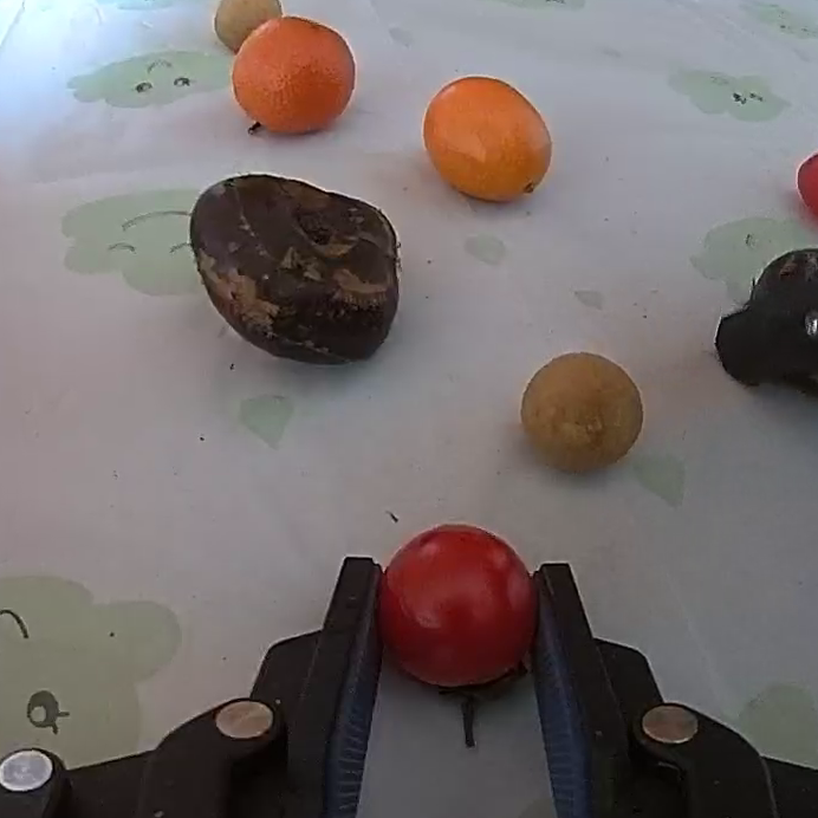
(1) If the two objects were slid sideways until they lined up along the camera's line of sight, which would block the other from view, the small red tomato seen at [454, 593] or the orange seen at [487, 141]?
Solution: The small red tomato.
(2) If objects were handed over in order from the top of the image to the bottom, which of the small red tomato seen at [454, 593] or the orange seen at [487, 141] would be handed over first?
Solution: The orange.
